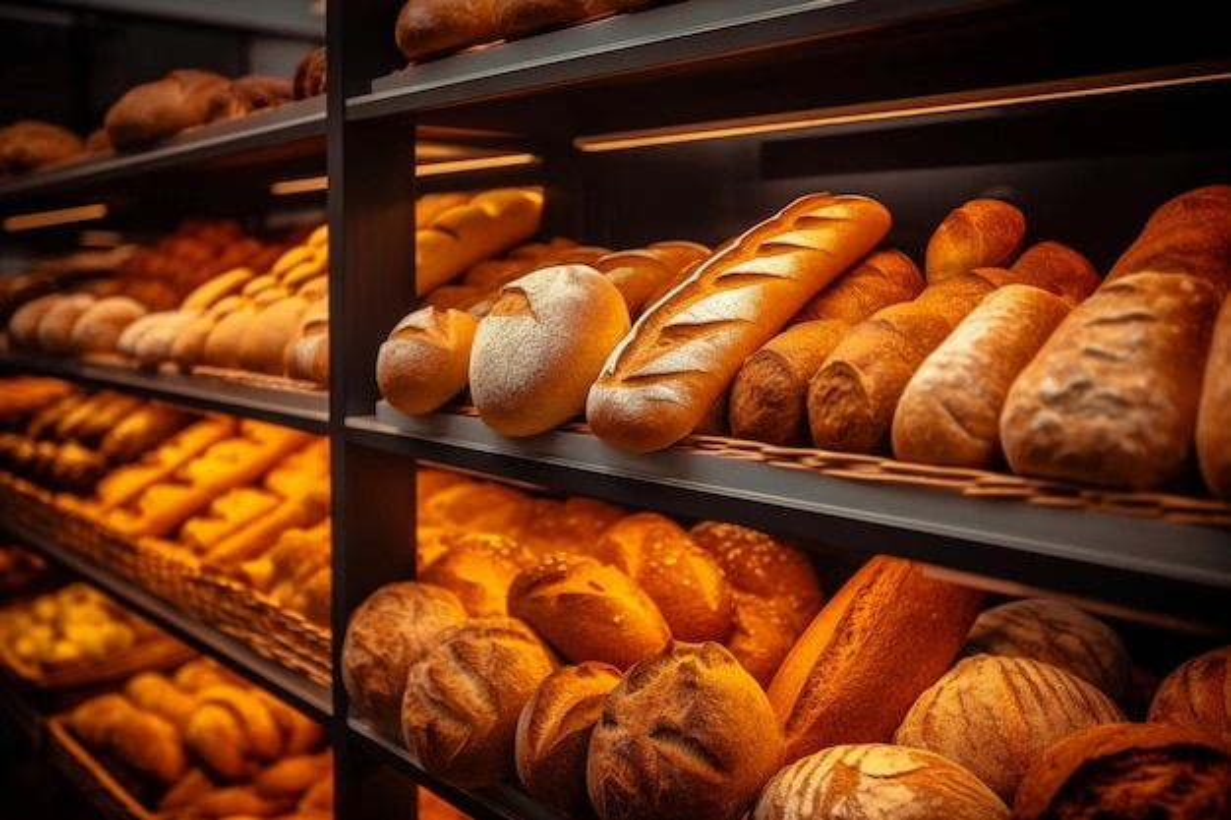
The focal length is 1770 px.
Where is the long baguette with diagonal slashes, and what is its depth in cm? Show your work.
Position in the image: (724, 319)
Edge pixels: (594, 433), (866, 197)
Size in the image = sqrt((866 - 594)^2 + (433 - 197)^2) = 360 px
Actual size ≈ 32.4 cm
Depth = focal length * actual size / size in the image = 1770 * 32.4 / 360 = 159.3 cm
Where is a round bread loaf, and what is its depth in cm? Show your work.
Position in the image: (1001, 714)
Edge pixels: (895, 732), (1113, 702)
Size in the image = sqrt((1113 - 895)^2 + (732 - 702)^2) = 220 px
Actual size ≈ 18.8 cm
Depth = focal length * actual size / size in the image = 1770 * 18.8 / 220 = 151.3 cm
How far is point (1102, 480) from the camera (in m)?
1.269
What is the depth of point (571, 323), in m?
1.690
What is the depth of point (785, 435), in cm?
152.3
